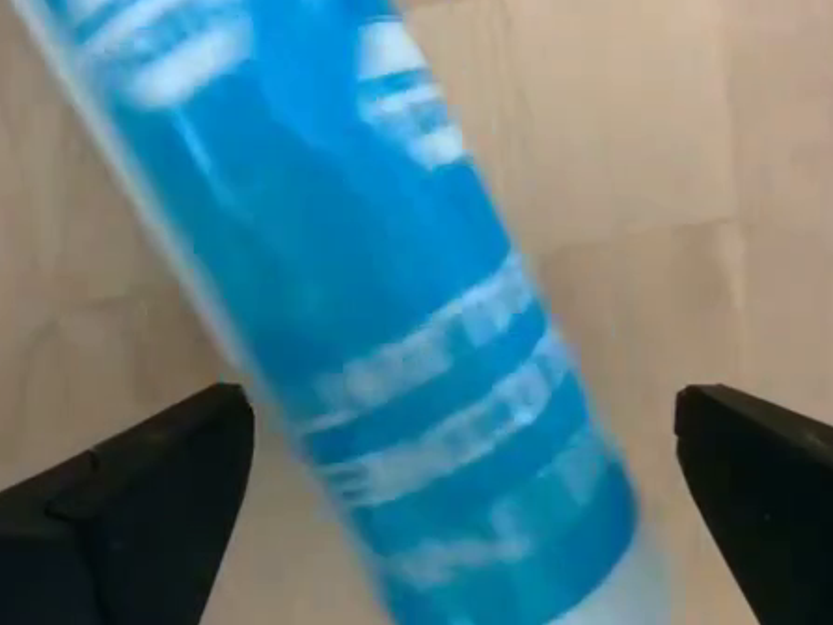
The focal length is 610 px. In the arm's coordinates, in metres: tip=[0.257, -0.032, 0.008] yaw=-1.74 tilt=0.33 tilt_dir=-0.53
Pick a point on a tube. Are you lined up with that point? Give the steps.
Tube: pixel (403, 331)
Spot straight below the gripper: (464, 398)
Offset right in the picture ≈ -0.015 m
Offset up in the picture ≈ 0.016 m
Picture right, in the arm's axes = (cos(yaw), sin(yaw)) = (cos(-1.74), sin(-1.74)) = (-0.168, -0.986)
Picture up, in the arm's axes = (-sin(yaw), cos(yaw)) = (0.986, -0.168)
Move = offset right × picture right + offset up × picture up = -0.015 × (-0.168, -0.986) + 0.016 × (0.986, -0.168) = (0.018, 0.012) m
Goal = tip + move = (0.257, -0.032) + (0.018, 0.012) = (0.275, -0.020) m
Distance to move = √(0.018² + 0.012²) = 0.022 m
Lined up (within 0.02 m)? 0.022 ≥ 0.02, so no
